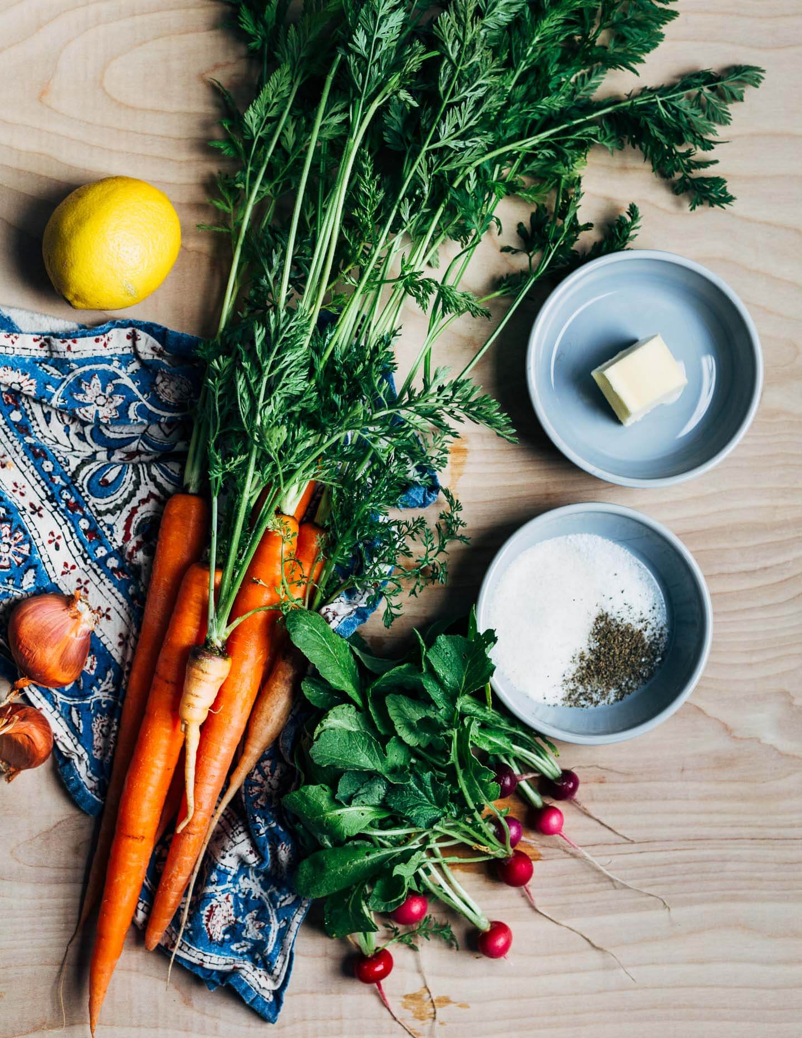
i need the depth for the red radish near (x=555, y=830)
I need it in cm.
52 cm
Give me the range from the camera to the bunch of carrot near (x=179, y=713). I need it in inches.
20 in
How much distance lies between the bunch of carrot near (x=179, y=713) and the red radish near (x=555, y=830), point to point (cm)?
21 cm
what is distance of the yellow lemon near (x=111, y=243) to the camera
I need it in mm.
461 mm
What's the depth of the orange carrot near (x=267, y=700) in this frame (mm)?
512 mm
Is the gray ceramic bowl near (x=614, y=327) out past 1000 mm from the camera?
nope
